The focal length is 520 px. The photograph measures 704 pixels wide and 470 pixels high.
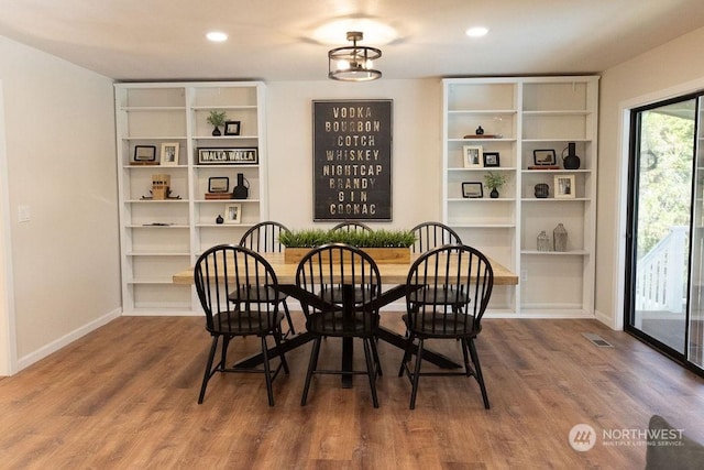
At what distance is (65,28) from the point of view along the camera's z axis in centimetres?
349

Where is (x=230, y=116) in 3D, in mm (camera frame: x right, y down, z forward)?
(-1277, -1248, 5469)

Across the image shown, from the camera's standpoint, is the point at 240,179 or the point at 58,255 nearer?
the point at 58,255

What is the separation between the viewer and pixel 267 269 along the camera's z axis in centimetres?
301

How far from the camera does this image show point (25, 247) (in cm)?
390

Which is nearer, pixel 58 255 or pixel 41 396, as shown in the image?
pixel 41 396

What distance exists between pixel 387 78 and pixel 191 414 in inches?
147

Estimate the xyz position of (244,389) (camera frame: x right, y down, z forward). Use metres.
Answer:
(-0.70, 1.01, 3.40)

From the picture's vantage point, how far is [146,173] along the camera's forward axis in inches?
217

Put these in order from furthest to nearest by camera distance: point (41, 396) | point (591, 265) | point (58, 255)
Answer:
1. point (591, 265)
2. point (58, 255)
3. point (41, 396)

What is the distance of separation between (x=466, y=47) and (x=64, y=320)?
3999mm

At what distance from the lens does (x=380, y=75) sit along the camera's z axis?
142 inches

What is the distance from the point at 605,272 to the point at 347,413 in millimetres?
3210

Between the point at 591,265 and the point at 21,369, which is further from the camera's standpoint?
the point at 591,265

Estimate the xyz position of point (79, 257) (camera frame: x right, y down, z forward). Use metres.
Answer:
(-2.43, 0.20, 4.64)

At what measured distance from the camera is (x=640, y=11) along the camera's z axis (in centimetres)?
320

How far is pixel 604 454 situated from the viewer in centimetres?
257

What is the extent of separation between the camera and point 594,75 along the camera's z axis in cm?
509

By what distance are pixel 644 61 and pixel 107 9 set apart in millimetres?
4029

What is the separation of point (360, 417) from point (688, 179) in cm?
295

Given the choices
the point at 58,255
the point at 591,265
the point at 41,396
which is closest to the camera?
the point at 41,396

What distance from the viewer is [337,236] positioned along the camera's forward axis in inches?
142

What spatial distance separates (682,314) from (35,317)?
4910 millimetres
